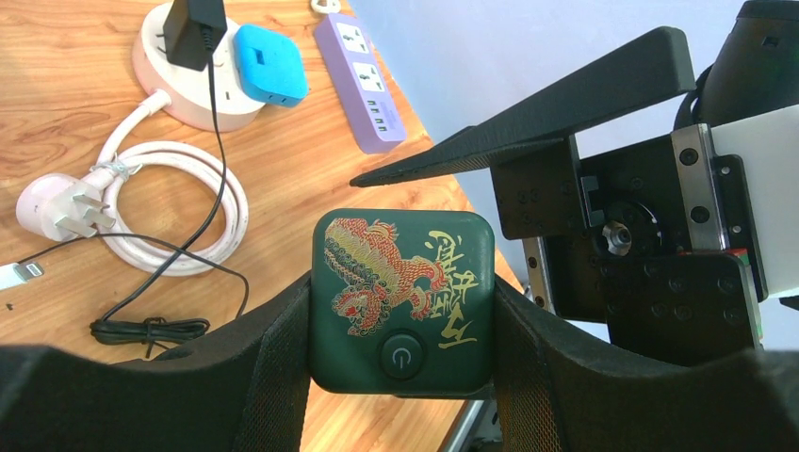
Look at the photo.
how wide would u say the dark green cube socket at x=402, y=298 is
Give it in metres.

0.055

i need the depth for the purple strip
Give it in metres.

0.444

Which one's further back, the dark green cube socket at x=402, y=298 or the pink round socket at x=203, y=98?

pink round socket

